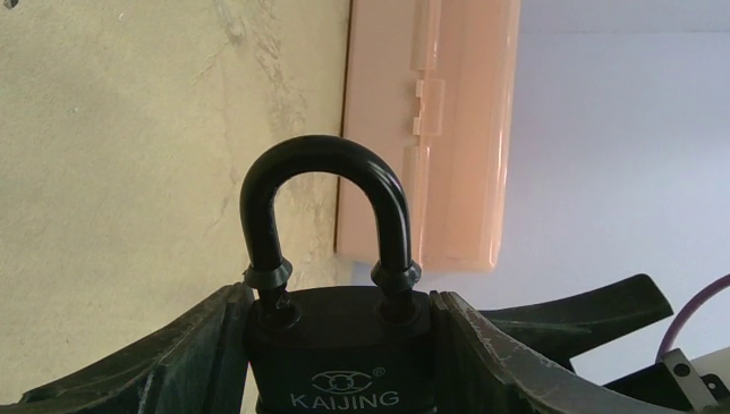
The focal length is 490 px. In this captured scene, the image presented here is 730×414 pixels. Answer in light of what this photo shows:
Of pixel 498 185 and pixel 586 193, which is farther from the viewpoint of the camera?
pixel 586 193

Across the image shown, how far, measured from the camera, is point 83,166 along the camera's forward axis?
0.752 feet

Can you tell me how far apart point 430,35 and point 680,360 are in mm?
485

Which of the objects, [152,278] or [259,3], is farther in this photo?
[259,3]

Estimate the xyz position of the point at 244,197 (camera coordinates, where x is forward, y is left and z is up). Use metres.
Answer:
(0.116, 0.029, 0.002)

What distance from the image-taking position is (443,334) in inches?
4.74

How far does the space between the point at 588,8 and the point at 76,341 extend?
33.62 inches

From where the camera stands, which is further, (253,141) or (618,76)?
(618,76)

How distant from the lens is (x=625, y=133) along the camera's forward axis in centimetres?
80.5

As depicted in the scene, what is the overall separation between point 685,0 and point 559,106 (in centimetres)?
23.3

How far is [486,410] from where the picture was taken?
0.082m

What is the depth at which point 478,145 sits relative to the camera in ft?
1.976

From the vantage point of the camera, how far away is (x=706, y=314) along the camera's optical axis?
0.716m

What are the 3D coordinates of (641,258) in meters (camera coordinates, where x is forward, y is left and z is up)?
(0.752, -0.432, -0.080)

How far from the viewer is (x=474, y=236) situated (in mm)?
608

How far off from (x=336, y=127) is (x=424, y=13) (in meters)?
0.177

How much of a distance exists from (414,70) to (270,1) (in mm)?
239

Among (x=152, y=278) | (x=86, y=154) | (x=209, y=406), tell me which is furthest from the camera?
(x=152, y=278)

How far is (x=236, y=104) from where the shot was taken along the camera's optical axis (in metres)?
0.371

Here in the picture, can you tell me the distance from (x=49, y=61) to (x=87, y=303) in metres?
0.113

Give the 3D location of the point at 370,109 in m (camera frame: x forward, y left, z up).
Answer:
(0.629, -0.007, 0.124)

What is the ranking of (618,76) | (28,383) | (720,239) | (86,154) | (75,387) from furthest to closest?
(618,76) → (720,239) → (86,154) → (28,383) → (75,387)

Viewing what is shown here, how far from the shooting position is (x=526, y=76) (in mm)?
862
